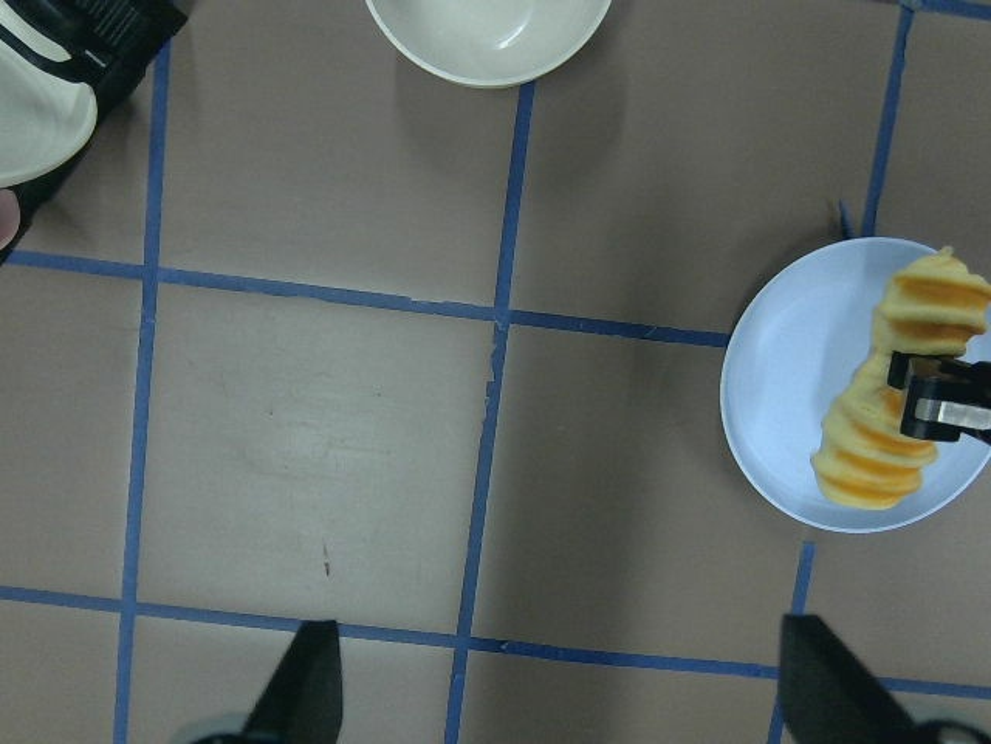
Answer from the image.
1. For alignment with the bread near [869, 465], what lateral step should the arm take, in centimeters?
Right 18.9 cm
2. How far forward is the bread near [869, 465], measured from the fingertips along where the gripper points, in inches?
9.3 in
